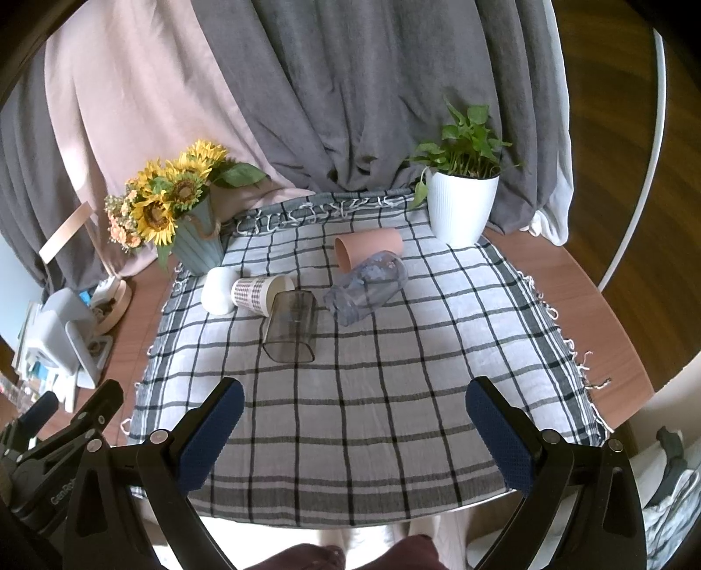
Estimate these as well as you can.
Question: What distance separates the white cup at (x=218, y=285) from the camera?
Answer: around 0.412 m

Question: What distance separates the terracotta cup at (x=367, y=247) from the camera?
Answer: around 0.426 m

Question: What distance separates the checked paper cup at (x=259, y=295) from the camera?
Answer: around 0.381 m

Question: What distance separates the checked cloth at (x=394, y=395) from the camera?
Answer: around 0.319 m

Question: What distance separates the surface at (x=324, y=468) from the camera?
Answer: around 0.264 m

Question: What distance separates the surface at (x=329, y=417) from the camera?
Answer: around 0.308 m

